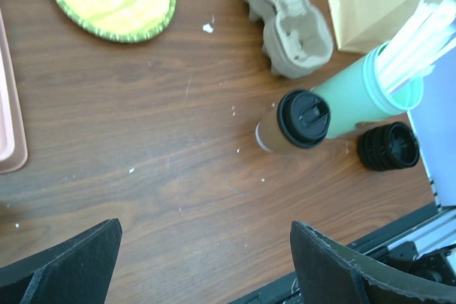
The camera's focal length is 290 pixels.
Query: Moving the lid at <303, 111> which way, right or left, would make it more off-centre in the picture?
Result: right
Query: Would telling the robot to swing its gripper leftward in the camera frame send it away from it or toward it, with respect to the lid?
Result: away from it
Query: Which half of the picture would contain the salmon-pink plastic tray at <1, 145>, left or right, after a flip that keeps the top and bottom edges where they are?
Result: right
